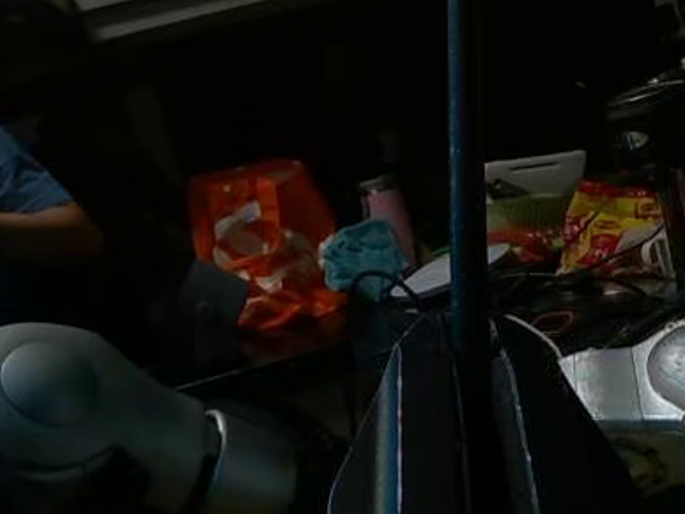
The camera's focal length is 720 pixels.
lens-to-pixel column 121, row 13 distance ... 1.002 m.
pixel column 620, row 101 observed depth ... 0.553 m.
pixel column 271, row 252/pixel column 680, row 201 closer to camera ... Pixel column 680, row 201.
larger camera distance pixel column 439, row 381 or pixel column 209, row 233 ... Pixel column 209, row 233.
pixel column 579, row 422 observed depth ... 0.076 m.
